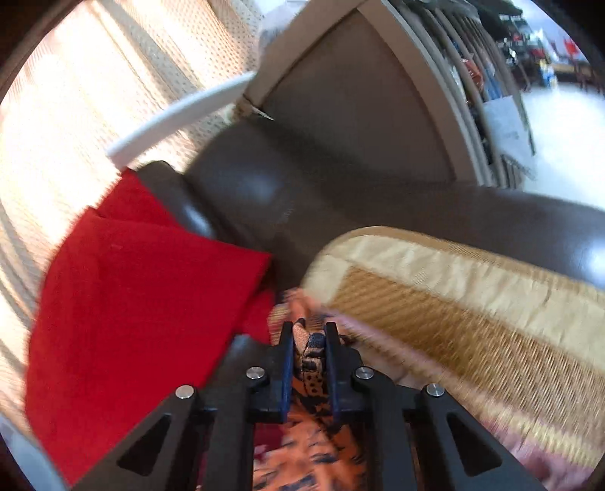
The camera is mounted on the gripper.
Operator: Between pixel (433, 173) and pixel (284, 379), what's closest to the camera?
Robot: Going with pixel (284, 379).
Operator: Where in the image can you see a red throw? Answer "null" if you can't see it.
Robot: (125, 287)
Operator: Locate the dark sofa and estimate the distance from the camera (centimeters). Answer "null" if you can't see it.
Robot: (340, 196), 40.1cm
